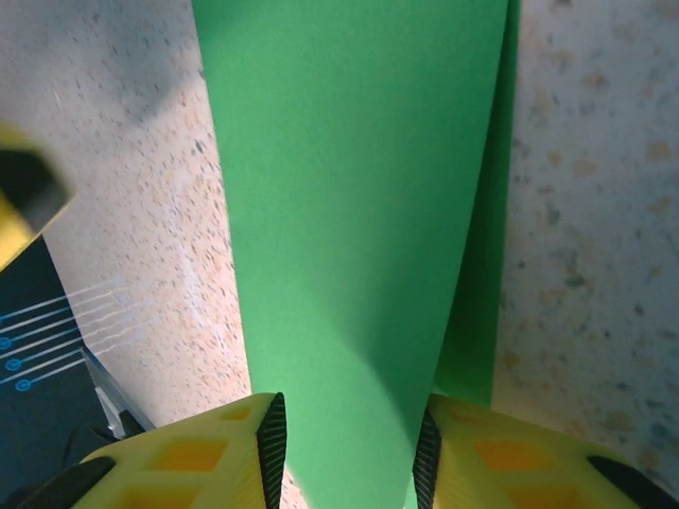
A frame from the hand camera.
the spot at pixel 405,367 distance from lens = 10.8 centimetres
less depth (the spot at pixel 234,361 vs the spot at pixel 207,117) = The spot at pixel 207,117
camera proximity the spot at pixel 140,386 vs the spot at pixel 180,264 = The spot at pixel 180,264
